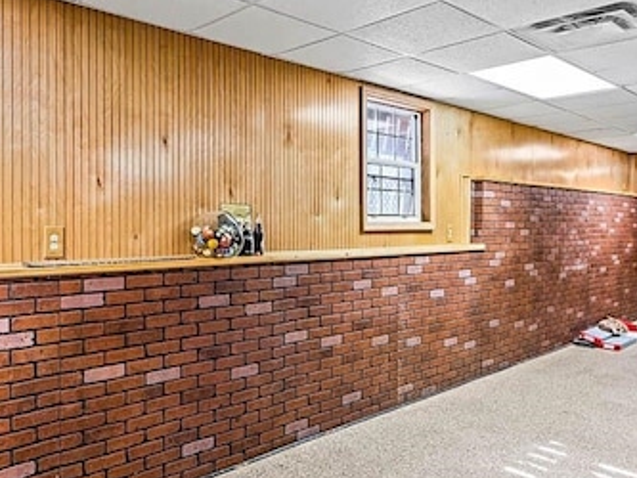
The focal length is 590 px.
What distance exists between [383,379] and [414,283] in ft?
2.76

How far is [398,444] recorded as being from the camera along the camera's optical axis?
158 inches

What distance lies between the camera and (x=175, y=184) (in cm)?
350

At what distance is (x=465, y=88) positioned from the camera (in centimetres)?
506

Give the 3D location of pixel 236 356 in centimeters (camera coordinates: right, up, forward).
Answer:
(-51, -73, 362)

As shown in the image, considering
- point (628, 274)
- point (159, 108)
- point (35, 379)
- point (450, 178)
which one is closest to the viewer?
point (35, 379)

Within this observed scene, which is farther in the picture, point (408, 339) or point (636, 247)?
point (636, 247)

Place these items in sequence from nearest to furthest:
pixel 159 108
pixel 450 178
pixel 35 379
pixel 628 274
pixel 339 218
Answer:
1. pixel 35 379
2. pixel 159 108
3. pixel 339 218
4. pixel 450 178
5. pixel 628 274

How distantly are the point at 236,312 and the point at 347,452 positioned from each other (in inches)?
46.7

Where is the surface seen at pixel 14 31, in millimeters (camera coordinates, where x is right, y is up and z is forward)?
(-1496, 1017, 2840)

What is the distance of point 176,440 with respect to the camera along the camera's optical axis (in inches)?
129

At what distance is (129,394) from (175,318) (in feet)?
1.57

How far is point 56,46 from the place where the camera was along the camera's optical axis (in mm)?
2993

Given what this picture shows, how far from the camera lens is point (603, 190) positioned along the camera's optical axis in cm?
850

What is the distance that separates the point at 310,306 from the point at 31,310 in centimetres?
191

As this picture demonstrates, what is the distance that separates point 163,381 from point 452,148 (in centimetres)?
365

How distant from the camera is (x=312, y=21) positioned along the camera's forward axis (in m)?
3.43

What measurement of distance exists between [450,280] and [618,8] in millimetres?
2697

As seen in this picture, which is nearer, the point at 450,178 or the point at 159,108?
the point at 159,108

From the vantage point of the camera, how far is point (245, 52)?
3.91 meters

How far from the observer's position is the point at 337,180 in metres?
4.58

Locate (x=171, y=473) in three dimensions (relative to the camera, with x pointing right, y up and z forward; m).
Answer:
(-0.83, -1.32, 3.26)

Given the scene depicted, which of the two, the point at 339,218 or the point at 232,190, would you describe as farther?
the point at 339,218
